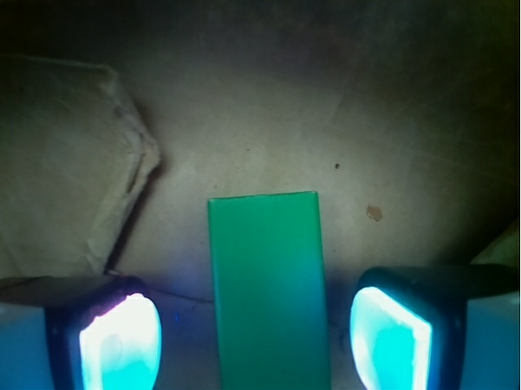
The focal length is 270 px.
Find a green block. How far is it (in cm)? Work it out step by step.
Position in the image: (264, 236)
Opposite edges: (215, 298), (324, 290)
Size in the image = √((324 - 215)² + (298 - 290)²) = 109 px
Physical size ≈ 2.8 cm
Depth = focal length · physical size / size in the image = 270 · 2.8 / 109 = 6.9 cm
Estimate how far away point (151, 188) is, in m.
0.080
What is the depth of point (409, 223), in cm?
8.8
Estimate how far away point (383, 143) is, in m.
0.087
